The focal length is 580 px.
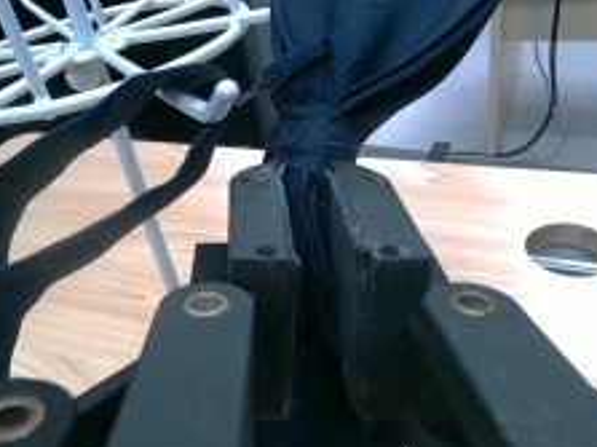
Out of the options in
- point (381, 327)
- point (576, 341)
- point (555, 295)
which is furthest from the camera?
point (555, 295)

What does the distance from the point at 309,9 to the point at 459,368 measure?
0.108 metres

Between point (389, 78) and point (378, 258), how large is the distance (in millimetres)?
58

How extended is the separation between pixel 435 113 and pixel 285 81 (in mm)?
1764

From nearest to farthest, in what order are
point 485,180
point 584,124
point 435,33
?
point 435,33 < point 485,180 < point 584,124

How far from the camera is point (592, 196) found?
396mm

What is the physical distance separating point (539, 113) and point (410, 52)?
5.419 feet

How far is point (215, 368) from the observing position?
0.061 meters

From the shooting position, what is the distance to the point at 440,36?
12.0 centimetres

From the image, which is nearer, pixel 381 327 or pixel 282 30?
pixel 381 327

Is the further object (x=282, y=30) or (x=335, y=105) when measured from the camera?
(x=282, y=30)

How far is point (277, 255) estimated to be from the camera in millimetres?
78

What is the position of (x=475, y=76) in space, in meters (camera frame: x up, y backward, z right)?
(0.503, -1.992, 0.597)

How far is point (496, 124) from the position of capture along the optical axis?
1533 millimetres

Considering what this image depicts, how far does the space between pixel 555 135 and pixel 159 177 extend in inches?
55.01

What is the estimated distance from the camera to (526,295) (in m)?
0.337

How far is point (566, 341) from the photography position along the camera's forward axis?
1.015 ft

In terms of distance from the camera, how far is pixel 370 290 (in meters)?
0.077

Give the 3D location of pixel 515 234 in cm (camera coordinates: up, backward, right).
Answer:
(-0.6, -37.8, 13.6)

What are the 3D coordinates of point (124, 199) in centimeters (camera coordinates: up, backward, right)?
(2.0, -47.7, -14.6)

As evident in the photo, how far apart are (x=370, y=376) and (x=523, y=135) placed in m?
1.680

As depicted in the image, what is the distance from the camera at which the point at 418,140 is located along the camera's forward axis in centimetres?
170.3

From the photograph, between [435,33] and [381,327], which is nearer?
[381,327]
